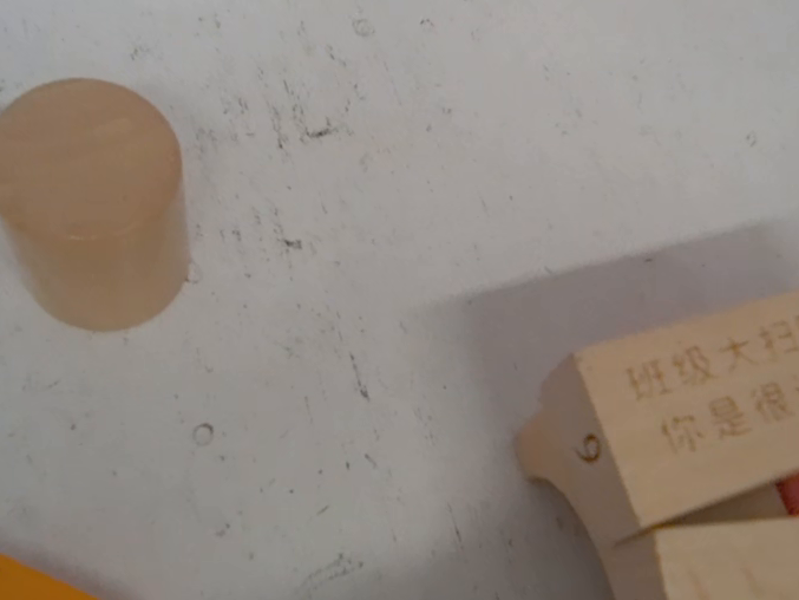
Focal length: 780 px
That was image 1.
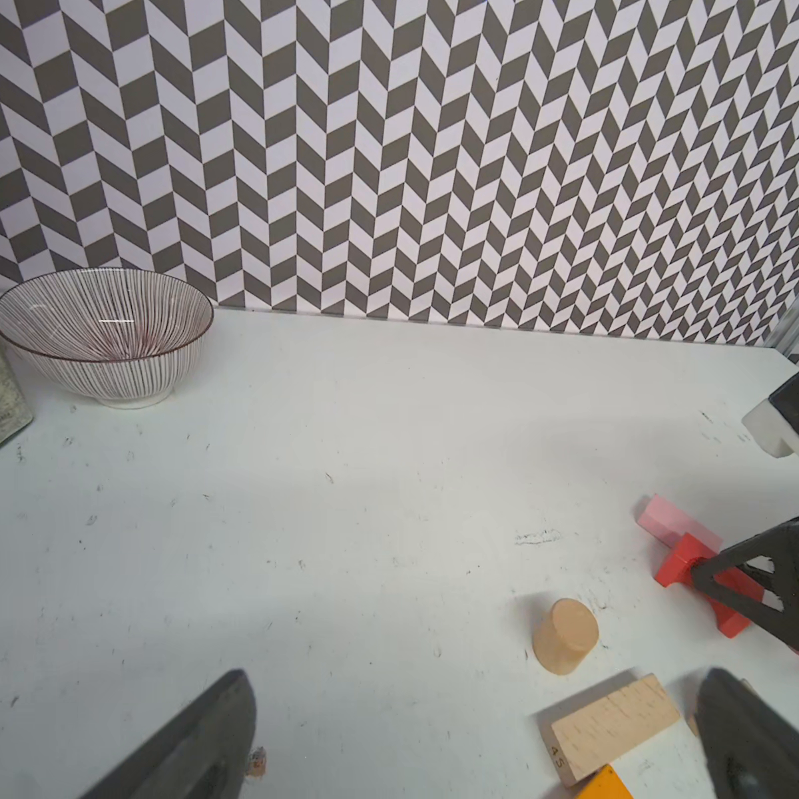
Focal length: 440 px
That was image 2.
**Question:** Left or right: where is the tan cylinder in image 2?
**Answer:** Right.

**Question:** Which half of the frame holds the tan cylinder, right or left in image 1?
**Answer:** Left.

